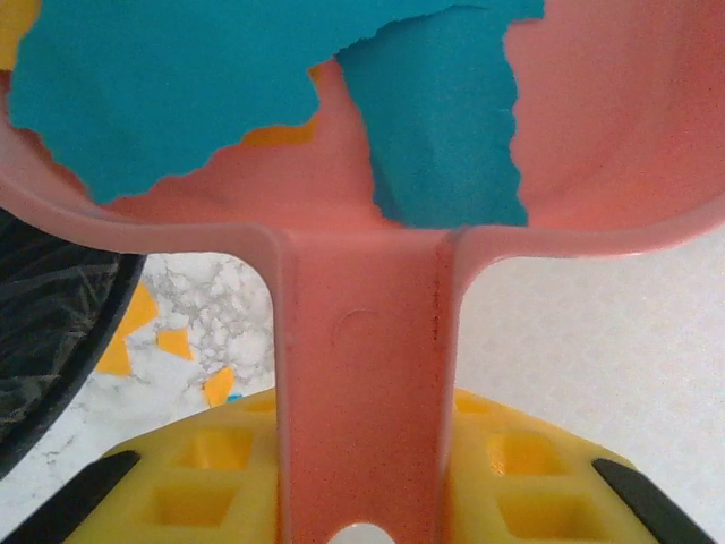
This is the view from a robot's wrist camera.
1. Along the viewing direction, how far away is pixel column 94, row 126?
About 8.7 cm.
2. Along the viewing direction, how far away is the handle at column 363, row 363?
About 6.0 cm.
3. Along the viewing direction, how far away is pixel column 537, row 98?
About 9.4 cm.
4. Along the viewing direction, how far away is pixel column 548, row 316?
About 83.2 cm.
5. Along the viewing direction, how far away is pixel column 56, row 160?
About 8.0 cm.
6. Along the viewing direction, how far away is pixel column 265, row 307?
About 78.5 cm.
